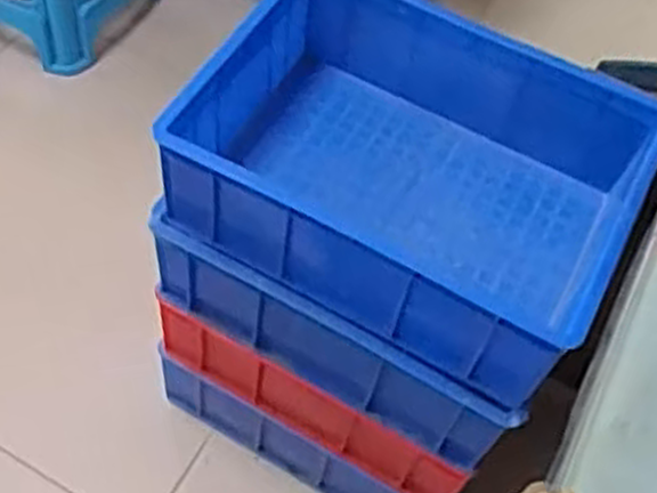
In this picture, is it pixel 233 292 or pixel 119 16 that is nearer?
pixel 233 292

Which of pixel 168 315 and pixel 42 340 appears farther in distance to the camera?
pixel 42 340

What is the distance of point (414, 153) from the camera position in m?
1.15

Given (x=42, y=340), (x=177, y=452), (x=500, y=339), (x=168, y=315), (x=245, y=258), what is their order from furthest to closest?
(x=42, y=340)
(x=177, y=452)
(x=168, y=315)
(x=245, y=258)
(x=500, y=339)

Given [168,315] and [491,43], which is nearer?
[491,43]

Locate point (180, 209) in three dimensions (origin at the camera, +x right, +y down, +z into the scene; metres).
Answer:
(-0.167, -0.042, 1.024)

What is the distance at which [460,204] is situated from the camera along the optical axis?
111.9 cm

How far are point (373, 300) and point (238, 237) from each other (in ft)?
0.56

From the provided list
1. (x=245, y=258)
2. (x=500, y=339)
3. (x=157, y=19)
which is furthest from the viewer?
(x=157, y=19)

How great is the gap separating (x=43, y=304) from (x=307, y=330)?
92.2 centimetres

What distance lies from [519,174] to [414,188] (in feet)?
0.43

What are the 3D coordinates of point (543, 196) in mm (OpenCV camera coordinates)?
(264, -61, 1134)

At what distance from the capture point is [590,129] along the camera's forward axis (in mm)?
1090

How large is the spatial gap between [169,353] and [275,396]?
6.92 inches

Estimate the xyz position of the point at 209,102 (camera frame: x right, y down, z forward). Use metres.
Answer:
(-0.135, -0.163, 1.023)

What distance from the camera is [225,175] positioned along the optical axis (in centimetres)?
92.8

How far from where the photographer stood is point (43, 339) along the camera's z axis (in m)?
1.76

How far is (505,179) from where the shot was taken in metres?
1.14

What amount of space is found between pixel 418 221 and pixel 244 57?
0.28 metres

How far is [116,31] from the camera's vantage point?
78.81 inches

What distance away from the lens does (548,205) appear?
1129 mm

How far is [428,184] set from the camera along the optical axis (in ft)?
3.73

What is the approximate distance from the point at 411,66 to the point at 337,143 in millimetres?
133
